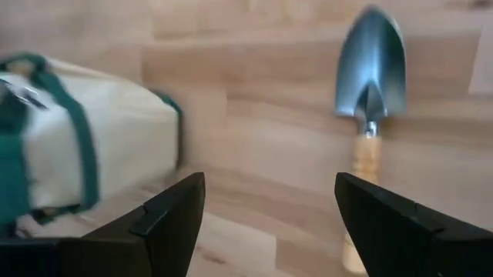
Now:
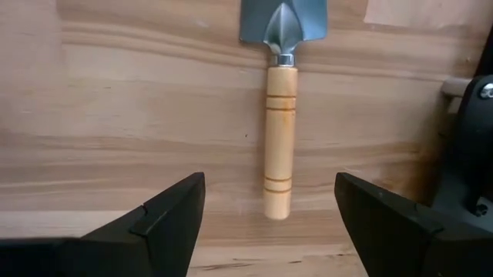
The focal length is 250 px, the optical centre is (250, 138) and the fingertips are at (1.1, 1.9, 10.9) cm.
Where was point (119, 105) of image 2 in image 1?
[250, 154]
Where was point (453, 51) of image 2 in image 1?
out of view
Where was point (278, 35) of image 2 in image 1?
[365, 110]
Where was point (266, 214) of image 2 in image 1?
[343, 263]
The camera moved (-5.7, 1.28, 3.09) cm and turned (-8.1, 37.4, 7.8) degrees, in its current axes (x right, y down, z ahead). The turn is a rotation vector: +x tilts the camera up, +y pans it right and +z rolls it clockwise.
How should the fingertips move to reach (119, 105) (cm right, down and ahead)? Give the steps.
Same point in image 1: (250, 154)
Lens distortion: small
Corrected for the turn = (250, 154) rotated by (8.1, -37.4, -7.8) degrees = (59, 130)
Disparity in x = 59 - 119 = -60 px
Pixels from centre = 59 - 250 = -191 px
Depth = (focal length × move right - pixels from centre × move ahead) / disparity = (250 × (-5.7) - (-191) × 3.09) / (-60) = (-1425 - (-590.19)) / (-60) = -834.81 / (-60) = 13.9 cm
Right of the camera ≈ -7.5 cm
Down from the camera ≈ -1.8 cm
Offset = (right, down, depth) - fingertips = (-7.5, -1.8, 13.9) - (1.1, 1.9, 10.9) = (-8.6, -3.7, 3.0) cm
Would the fingertips close on that exact spot? no
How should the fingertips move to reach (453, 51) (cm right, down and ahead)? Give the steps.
Same point in image 1: out of view, so can't triangulate
Depth by eye ≈ 16.1 cm
Right of the camera ≈ 13.2 cm
Down from the camera ≈ -5.7 cm
Offset = (right, down, depth) - fingertips = (13.2, -5.7, 16.1) - (1.1, 1.9, 10.9) = (12.1, -7.6, 5.2) cm
Would the fingertips close on that exact spot? no
